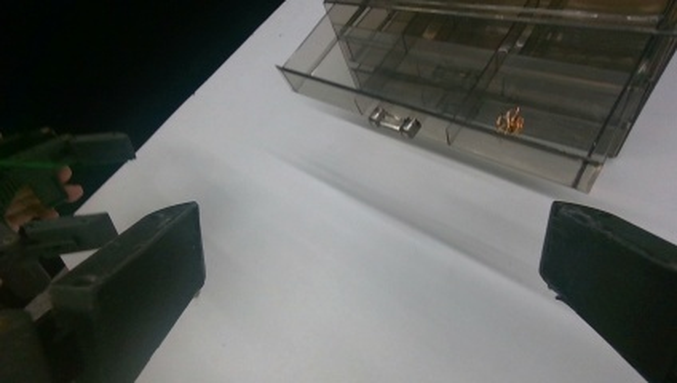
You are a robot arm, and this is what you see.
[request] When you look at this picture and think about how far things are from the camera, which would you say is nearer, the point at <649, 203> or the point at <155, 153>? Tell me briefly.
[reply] The point at <649, 203> is in front.
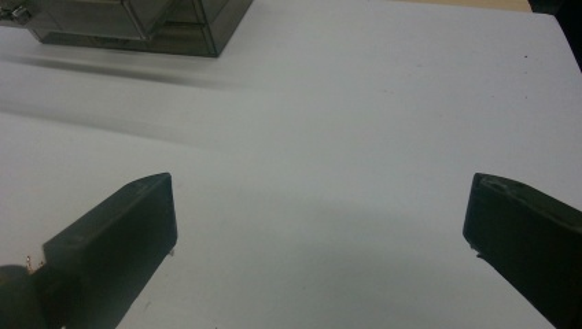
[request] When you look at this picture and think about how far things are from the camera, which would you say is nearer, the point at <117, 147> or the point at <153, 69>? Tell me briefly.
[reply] The point at <117, 147> is in front.
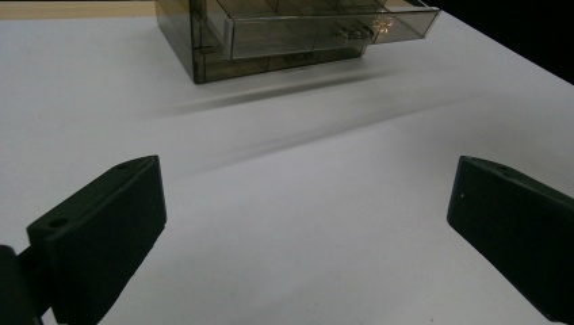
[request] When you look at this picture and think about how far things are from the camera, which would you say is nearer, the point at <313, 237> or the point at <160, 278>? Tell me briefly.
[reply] The point at <160, 278> is in front.
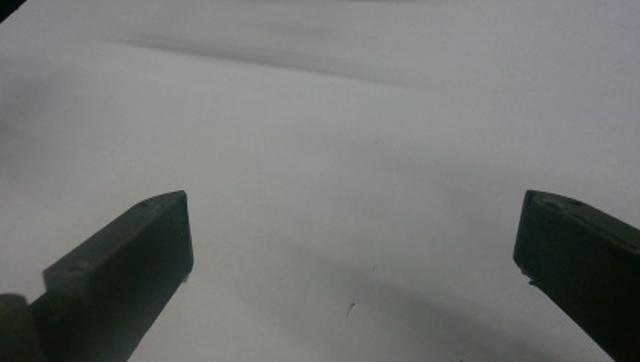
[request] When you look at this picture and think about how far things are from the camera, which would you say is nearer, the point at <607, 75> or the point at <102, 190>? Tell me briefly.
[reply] The point at <607, 75> is in front.
